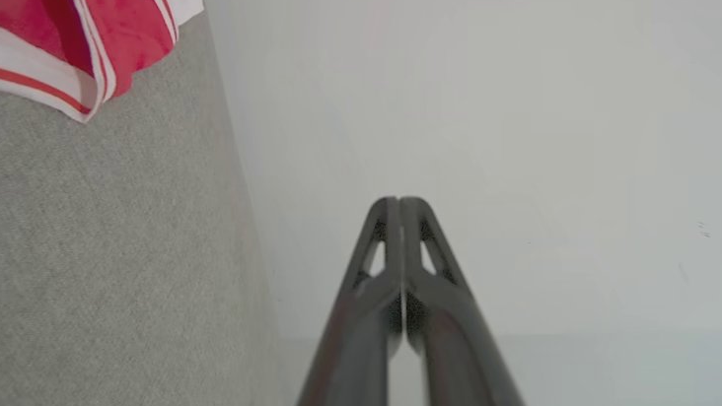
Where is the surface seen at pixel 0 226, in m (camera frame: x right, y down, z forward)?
(-0.126, 0.008, 0.180)

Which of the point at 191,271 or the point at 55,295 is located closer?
the point at 55,295

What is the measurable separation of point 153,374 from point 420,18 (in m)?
0.422

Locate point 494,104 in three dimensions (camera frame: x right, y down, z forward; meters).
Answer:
(0.163, -0.120, 0.578)

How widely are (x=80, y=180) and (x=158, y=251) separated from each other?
0.077 metres

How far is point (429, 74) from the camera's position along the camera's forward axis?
56.4cm

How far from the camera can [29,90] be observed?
18.3cm

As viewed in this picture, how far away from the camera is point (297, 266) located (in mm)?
773

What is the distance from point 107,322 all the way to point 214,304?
0.125 meters

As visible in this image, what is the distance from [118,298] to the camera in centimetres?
24.9

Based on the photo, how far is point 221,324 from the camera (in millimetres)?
376

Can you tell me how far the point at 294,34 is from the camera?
546 millimetres

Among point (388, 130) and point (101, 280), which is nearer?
point (101, 280)

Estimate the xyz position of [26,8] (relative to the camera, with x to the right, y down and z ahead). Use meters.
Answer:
(-0.121, -0.070, 0.174)

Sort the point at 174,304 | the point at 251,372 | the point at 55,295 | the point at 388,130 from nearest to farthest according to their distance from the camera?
the point at 55,295 < the point at 174,304 < the point at 251,372 < the point at 388,130

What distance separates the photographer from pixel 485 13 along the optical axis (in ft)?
1.688

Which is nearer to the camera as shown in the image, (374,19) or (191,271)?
(191,271)

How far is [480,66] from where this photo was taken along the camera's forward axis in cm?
55.3

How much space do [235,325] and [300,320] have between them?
17.71 inches

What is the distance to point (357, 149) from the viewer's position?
0.637m

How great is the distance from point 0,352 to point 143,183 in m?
0.103

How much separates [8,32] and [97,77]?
1.73 inches

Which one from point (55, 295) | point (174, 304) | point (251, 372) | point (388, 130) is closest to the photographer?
point (55, 295)
